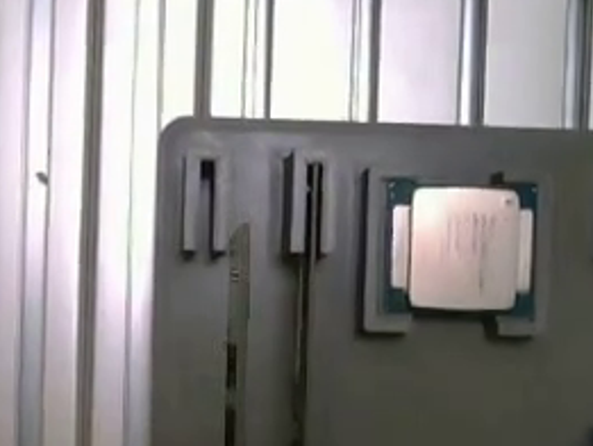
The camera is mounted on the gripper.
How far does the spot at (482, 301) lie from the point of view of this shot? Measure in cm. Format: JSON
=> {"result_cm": 32.2}
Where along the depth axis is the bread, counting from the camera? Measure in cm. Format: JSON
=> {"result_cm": null}
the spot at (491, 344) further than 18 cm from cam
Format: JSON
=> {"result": true}
